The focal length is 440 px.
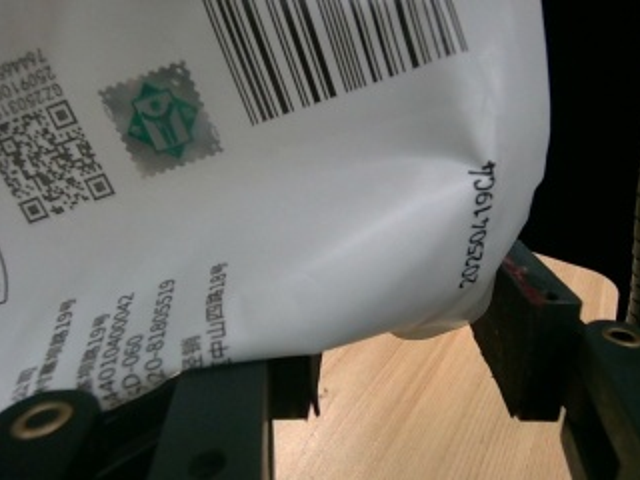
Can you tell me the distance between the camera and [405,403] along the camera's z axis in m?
0.233

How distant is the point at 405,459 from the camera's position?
0.669 ft

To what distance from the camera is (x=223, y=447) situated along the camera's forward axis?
51mm

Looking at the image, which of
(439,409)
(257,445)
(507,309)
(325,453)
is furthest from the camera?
(439,409)

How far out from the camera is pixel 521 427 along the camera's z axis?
0.218 metres

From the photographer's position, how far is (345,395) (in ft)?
0.779

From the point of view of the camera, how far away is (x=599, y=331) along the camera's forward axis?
2.66 inches

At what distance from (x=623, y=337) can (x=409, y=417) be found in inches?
6.89

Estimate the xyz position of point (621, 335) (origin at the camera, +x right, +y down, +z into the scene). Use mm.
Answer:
(50, 16, 67)

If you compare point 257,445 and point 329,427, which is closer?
point 257,445

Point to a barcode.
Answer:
(317, 55)

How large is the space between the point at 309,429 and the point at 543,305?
178 millimetres

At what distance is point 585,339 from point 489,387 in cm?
19.5

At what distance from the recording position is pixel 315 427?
0.220 metres

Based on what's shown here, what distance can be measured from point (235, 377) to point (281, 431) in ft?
0.570

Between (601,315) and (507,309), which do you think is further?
(601,315)

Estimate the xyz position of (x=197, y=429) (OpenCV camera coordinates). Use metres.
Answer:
(-0.015, 0.023, 0.053)

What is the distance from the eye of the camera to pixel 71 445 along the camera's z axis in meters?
0.053
